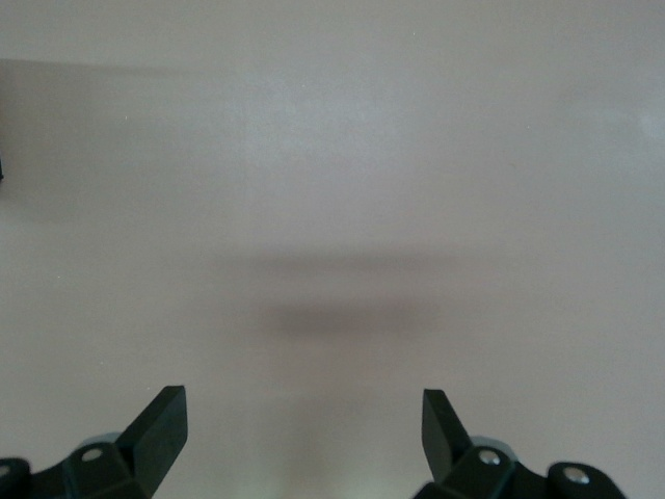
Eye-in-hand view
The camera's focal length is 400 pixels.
- Tell me the distance from the viewpoint to the point at <510, 288>.
a) 23.3 inches
b) 36.6 inches
c) 9.4 inches
d) 14.8 inches
- a
- Tell me the distance from the viewpoint to the point at <630, 405>.
a) 50.0 inches
b) 24.6 inches
c) 12.1 inches
- b
- Tell me the distance from the viewpoint to the point at <194, 372>.
a) 11.4 inches
b) 23.6 inches
- b
- Tell me the distance from the viewpoint to the point at <168, 36>.
a) 34.0 inches
b) 20.6 inches
c) 55.9 inches
- b
- Tell me the distance from the viewpoint to the point at <64, 316>.
a) 22.9 inches
b) 38.8 inches
c) 13.5 inches
d) 8.0 inches
- a
- Tell me the distance from the viewpoint to the point at <251, 355>.
a) 89.6 inches
b) 45.9 inches
c) 23.5 inches
d) 12.0 inches
- c
- Find the distance between the point at <483, 79> and the camera.
a) 21.4 inches
b) 40.4 inches
- a
